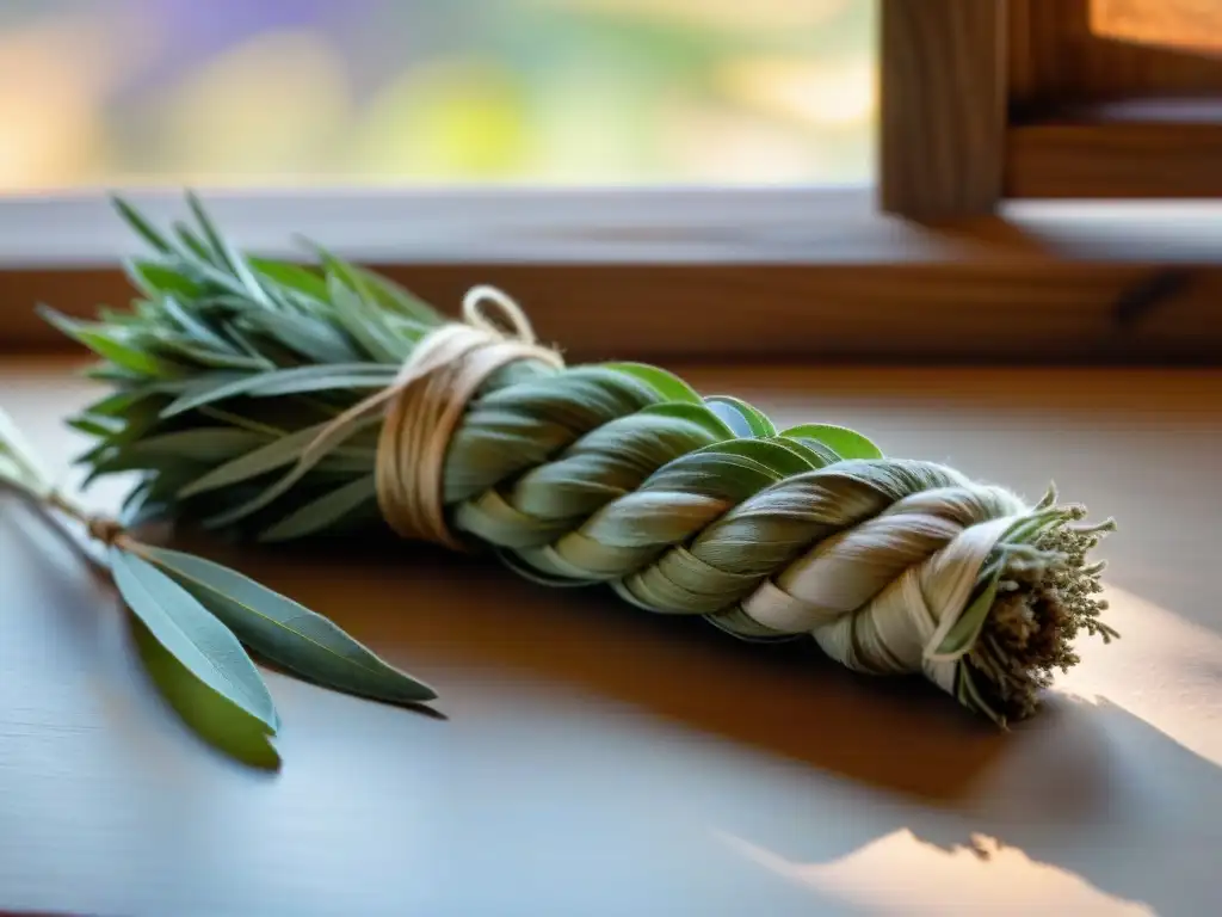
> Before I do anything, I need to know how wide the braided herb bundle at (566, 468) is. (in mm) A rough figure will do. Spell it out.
thirty-seven millimetres
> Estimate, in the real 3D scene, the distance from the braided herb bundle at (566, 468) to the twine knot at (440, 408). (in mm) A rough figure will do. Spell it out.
thirty millimetres
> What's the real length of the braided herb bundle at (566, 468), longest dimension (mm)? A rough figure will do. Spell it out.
one hundred eighty-three millimetres
